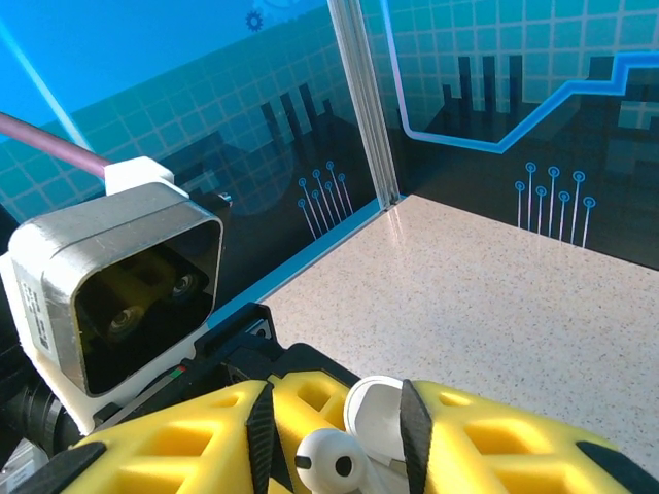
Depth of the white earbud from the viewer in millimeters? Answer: Roughly 94 mm.
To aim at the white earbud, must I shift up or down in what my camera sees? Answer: Down.
